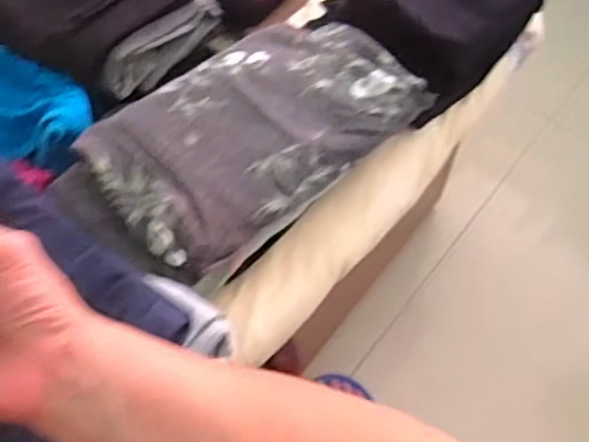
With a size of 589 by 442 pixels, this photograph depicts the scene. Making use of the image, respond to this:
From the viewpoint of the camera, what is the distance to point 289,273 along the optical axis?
24.79 inches

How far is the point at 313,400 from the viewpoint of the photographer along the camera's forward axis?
35.5 cm

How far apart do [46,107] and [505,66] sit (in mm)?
536

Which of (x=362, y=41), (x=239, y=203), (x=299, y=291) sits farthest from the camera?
(x=362, y=41)

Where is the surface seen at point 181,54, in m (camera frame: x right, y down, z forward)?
(-0.129, -0.188, 0.752)

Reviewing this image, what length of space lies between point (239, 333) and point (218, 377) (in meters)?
0.242

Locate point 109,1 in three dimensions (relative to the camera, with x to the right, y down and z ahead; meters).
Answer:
(-0.192, -0.228, 0.688)

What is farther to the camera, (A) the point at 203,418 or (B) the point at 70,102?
(B) the point at 70,102

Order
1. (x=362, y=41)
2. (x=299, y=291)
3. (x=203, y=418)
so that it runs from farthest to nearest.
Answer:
(x=362, y=41) → (x=299, y=291) → (x=203, y=418)

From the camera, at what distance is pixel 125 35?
68.8 centimetres

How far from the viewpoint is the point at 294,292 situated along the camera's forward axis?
632mm

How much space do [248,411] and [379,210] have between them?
0.376 m

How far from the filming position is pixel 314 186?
609mm

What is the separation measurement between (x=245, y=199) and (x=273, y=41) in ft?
0.638

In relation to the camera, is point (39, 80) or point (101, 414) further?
point (39, 80)

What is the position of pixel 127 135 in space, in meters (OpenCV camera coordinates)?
(-0.148, -0.076, 0.591)

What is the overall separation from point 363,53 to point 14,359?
48.0 centimetres

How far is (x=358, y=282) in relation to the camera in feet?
3.975

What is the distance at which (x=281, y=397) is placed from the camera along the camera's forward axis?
35.0cm

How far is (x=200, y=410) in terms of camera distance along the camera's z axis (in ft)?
1.112

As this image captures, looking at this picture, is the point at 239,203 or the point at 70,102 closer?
the point at 239,203

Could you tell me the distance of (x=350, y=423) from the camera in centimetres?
34.5

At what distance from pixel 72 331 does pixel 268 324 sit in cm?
27.9
